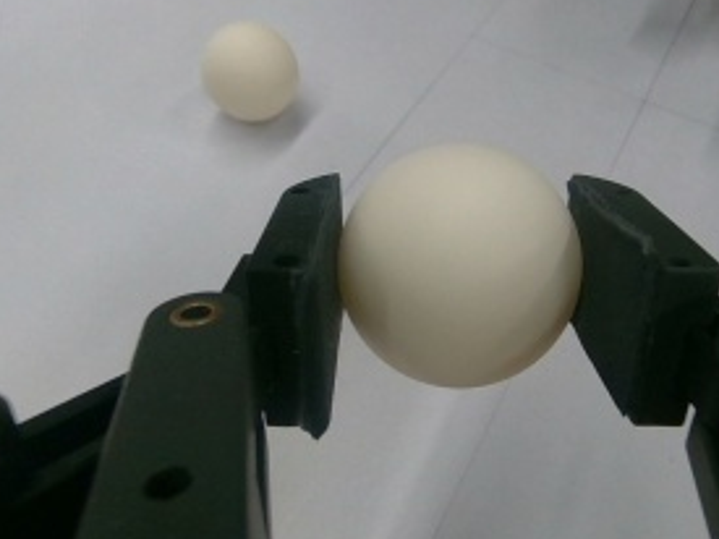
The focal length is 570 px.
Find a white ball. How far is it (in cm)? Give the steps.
Pixel: (249, 66)
Edges: (217, 104), (281, 39)
Apparent size = √((281 − 217)² + (104 − 39)²) = 91 px
Actual size ≈ 3.8 cm
Distance = focal length × actual size ÷ apparent size = 570 × 3.8 ÷ 91 = 23.8 cm
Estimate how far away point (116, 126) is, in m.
0.25
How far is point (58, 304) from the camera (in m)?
0.20
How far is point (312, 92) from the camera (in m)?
0.27
